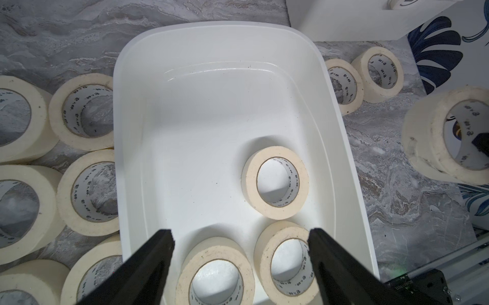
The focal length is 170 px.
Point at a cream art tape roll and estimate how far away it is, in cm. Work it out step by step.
Position in the image: (87, 87)
Edges: (80, 75), (81, 149)
Size in pixels = sqrt((81 - 80)^2 + (149 - 75)^2) = 74 px
Physical size: about 10.7 cm
Distance = focal length * physical size / size in pixels = 170 * 10.7 / 74 = 24.6 cm
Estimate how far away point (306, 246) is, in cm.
30.3
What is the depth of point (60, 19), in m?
0.30
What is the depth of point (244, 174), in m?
0.29
